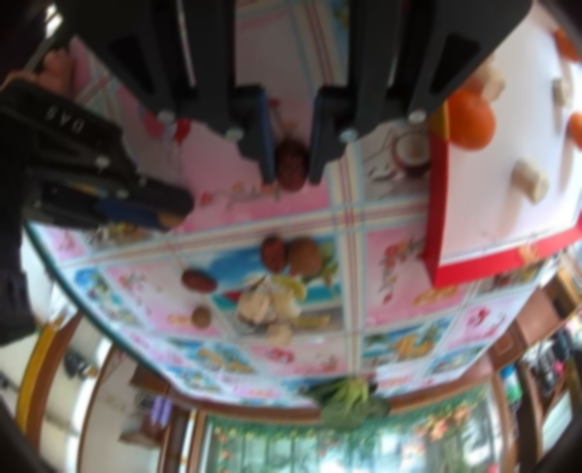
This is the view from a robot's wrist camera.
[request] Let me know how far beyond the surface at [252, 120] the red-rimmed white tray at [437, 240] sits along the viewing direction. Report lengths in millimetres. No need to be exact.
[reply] about 50 mm
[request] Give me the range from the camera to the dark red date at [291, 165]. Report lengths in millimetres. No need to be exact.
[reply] about 108 mm
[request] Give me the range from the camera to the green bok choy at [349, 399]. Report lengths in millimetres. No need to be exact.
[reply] about 282 mm
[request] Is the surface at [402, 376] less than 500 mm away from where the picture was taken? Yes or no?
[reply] yes
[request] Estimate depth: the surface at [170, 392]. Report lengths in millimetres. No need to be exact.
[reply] about 966 mm
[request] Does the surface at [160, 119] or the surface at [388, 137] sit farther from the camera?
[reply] the surface at [388, 137]
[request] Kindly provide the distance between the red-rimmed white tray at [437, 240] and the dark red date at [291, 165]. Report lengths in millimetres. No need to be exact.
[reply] about 101 mm
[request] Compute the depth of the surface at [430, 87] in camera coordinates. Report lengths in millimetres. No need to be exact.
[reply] about 51 mm
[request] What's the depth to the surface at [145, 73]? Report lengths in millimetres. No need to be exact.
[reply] about 46 mm
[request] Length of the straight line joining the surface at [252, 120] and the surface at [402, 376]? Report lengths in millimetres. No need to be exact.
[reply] about 464 mm
